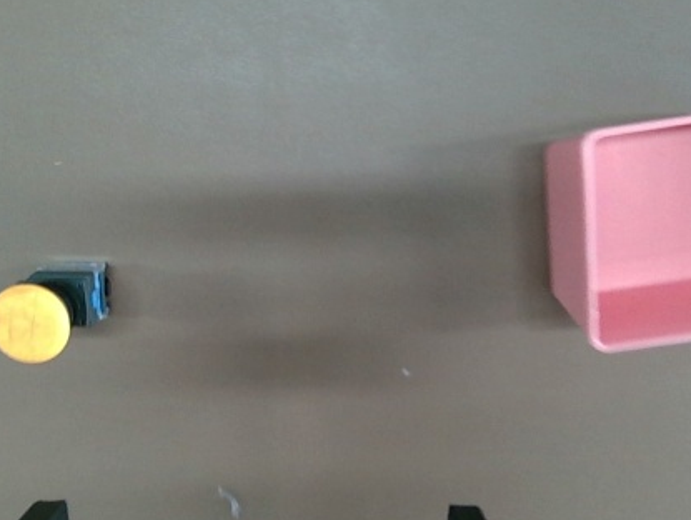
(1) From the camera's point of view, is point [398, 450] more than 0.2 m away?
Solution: Yes.
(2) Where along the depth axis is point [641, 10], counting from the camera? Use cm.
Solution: Close to 36.6 cm.
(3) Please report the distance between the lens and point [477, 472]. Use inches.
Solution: It's roughly 16.2 in from the lens.
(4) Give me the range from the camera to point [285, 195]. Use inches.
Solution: 14.6 in or so.
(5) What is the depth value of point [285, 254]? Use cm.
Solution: Roughly 37.7 cm from the viewpoint.
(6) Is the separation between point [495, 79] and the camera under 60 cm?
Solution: Yes.
